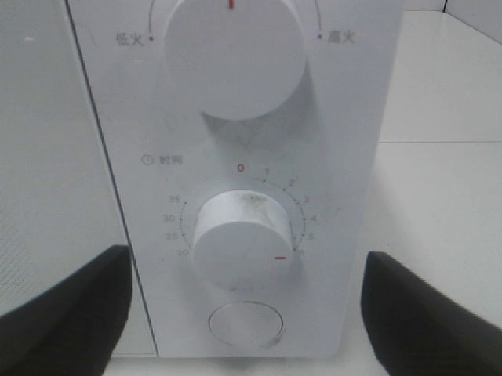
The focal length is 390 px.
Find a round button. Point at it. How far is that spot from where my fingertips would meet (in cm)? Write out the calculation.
Where the fingertips would meet: pixel (252, 275), depth ≈ 12.0 cm
Round button: pixel (246, 324), depth ≈ 18.8 cm
Ahead = object depth − fingertip depth = 18.8 − 12.0 = 6.8 cm
Right of the fingertips ≈ -0.2 cm
Down from the fingertips ≈ 4.1 cm
Total distance = √(ahead² + right² + down²) = √(6.8² + (-0.2)² + 4.1²) = 7.9 cm
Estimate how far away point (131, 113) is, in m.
0.127
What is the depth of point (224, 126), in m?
0.129
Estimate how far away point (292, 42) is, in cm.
9.9
